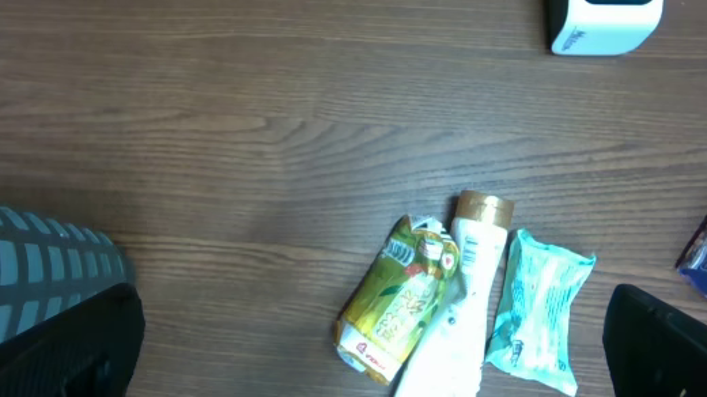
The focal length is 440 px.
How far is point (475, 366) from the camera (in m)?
0.364
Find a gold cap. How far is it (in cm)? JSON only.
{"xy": [487, 208], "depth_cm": 37.5}
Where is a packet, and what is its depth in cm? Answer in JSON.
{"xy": [393, 306], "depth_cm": 36.2}
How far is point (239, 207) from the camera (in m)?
0.421
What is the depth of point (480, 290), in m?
0.362
